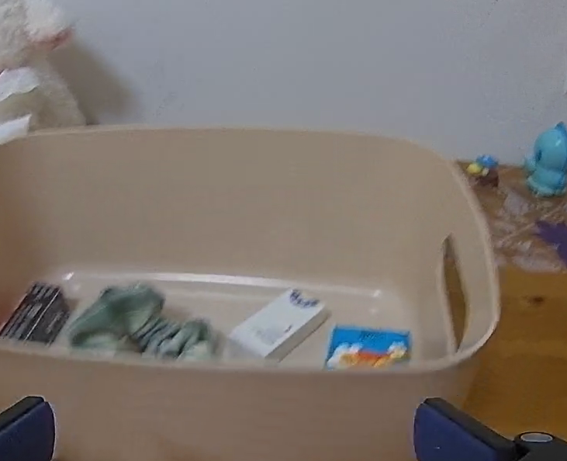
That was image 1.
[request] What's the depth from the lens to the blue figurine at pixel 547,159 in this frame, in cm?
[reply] It's about 53.4 cm away.
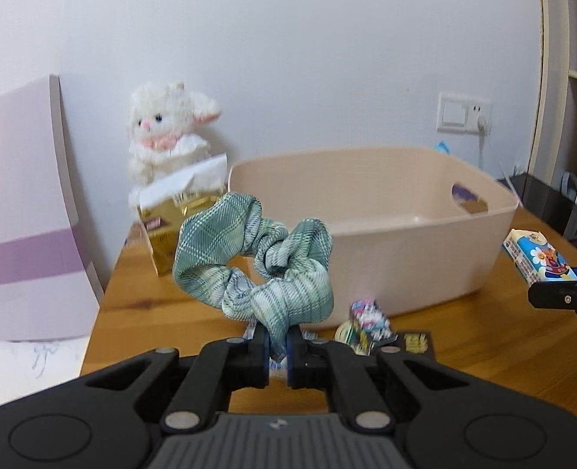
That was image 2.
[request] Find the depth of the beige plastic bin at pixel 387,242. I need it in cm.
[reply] About 25.0 cm from the camera.
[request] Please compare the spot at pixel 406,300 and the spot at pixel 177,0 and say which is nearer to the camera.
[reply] Should be the spot at pixel 406,300.
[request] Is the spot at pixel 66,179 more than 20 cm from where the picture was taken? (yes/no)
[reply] Yes.
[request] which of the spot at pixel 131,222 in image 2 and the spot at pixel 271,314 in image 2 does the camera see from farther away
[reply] Farther: the spot at pixel 131,222 in image 2
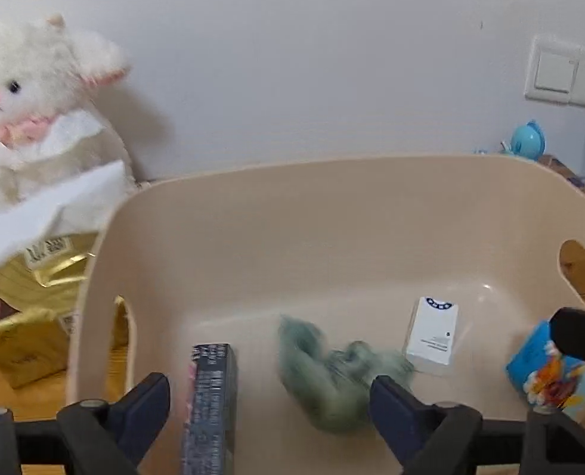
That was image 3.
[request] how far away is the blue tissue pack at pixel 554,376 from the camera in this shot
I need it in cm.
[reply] Maybe 24.5 cm.
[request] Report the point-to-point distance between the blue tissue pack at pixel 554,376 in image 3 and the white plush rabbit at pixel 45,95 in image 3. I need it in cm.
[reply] About 44.5 cm.
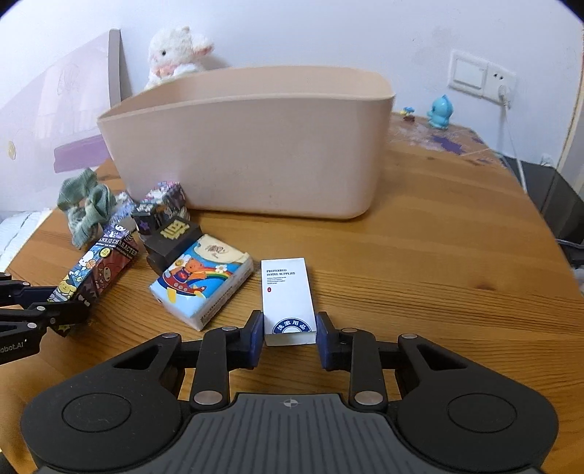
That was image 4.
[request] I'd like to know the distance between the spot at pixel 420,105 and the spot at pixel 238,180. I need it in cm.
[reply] 50.6 cm
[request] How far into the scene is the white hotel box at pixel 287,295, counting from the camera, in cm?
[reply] 15.6 cm.
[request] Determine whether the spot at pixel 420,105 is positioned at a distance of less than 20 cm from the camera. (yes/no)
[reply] No.
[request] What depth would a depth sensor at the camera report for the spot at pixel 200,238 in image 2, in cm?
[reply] It's roughly 13.7 cm from the lens.
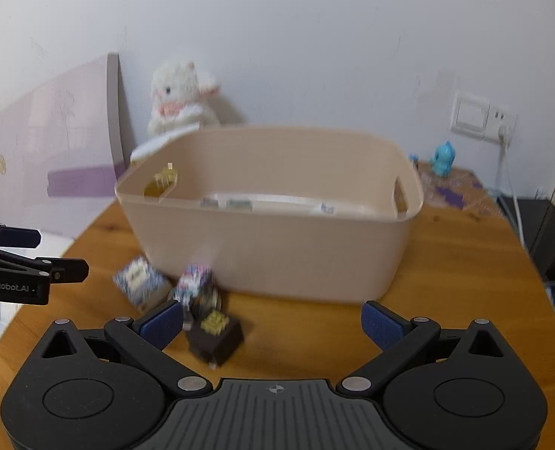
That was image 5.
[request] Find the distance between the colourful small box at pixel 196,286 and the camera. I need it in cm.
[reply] Its depth is about 24.2 cm.
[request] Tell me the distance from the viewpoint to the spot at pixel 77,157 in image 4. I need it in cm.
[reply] Maybe 60.7 cm.
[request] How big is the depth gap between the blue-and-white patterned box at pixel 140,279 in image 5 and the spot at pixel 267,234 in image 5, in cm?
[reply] 6.4 cm.
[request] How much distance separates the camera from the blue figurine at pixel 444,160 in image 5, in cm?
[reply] The blue figurine at pixel 444,160 in image 5 sits about 49.5 cm away.
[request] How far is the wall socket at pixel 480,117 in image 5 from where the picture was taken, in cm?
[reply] About 47.1 cm from the camera.
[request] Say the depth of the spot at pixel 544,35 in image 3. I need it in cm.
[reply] It's roughly 49.0 cm from the lens.
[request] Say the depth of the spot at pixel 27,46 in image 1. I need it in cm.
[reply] Estimated at 49.0 cm.
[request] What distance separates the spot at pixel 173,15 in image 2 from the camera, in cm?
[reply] About 46.8 cm.
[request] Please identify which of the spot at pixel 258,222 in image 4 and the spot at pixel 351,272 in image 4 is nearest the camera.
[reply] The spot at pixel 351,272 in image 4 is closer.
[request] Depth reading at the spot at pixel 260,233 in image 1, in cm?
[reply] I'd say 39.7 cm.
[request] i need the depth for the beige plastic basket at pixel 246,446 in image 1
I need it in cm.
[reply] Maybe 21.7 cm.
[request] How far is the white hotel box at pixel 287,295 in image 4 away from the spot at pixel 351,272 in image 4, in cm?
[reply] Approximately 7.4 cm.
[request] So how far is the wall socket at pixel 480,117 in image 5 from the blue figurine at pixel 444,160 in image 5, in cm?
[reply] Roughly 15.7 cm.
